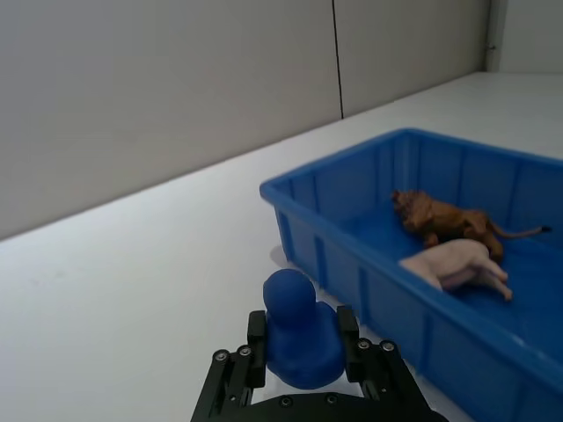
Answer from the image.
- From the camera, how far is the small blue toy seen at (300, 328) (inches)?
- 6.4 inches.
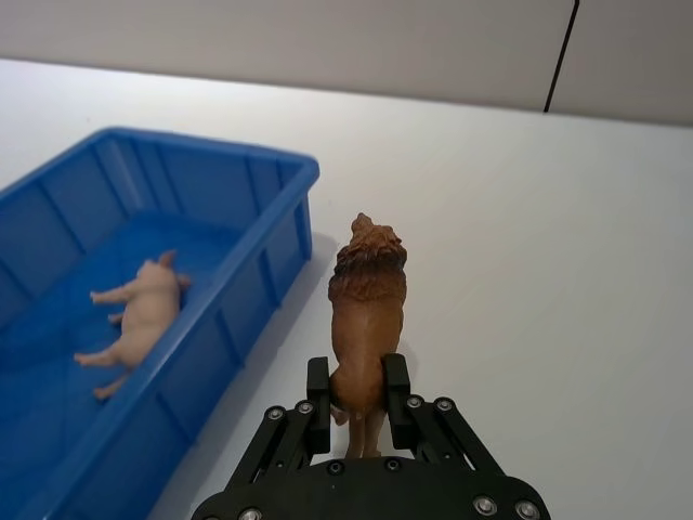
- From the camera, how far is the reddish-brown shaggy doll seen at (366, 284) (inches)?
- 6.7 inches.
